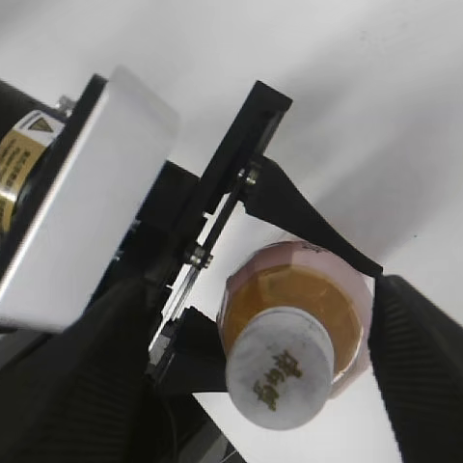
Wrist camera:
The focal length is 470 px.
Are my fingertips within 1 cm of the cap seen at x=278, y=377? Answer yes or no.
No
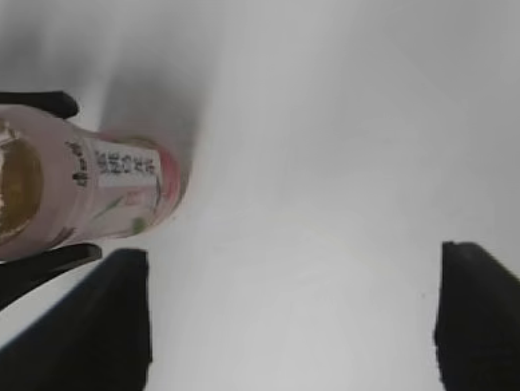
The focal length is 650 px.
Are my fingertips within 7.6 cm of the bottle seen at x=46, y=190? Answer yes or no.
No
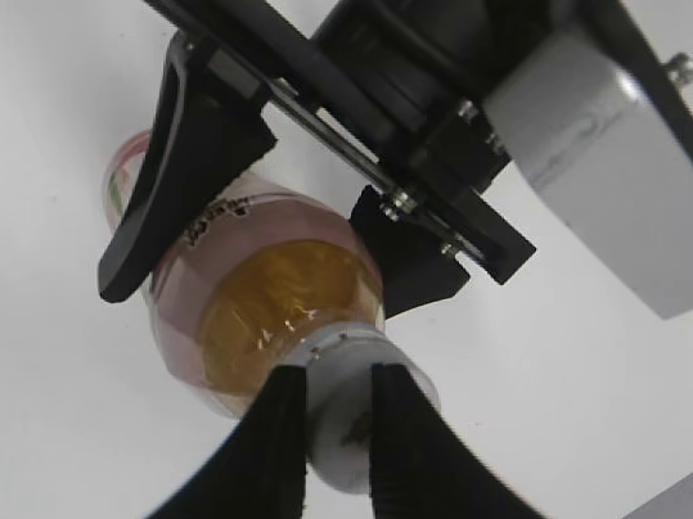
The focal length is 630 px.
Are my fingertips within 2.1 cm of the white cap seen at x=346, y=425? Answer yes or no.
Yes
